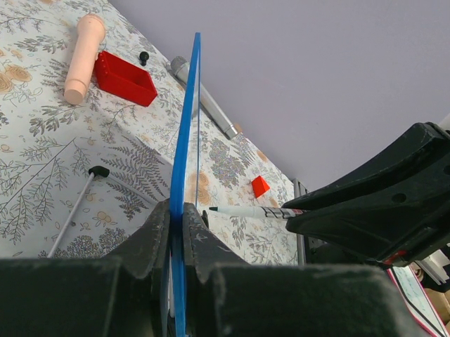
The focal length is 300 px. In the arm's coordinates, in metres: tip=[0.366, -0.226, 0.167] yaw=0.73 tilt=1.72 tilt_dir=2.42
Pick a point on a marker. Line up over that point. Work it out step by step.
Marker: pixel (262, 212)
Where the gripper would land: (51, 323)
Offset right in the picture ≈ 0.094 m
Offset up in the picture ≈ 0.061 m
Picture right, in the arm's axes = (cos(yaw), sin(yaw)) = (cos(0.73), sin(0.73)) = (0.745, 0.667)
Picture up, in the arm's axes = (-sin(yaw), cos(yaw)) = (-0.667, 0.745)
Move = offset right × picture right + offset up × picture up = 0.094 × (0.745, 0.667) + 0.061 × (-0.667, 0.745) = (0.029, 0.108) m
Goal = tip + move = (0.366, -0.226) + (0.029, 0.108) = (0.395, -0.118) m
Distance to move = √(0.029² + 0.108²) = 0.112 m
Already lined up (within 0.02 m)? 0.112 ≥ 0.02, so no
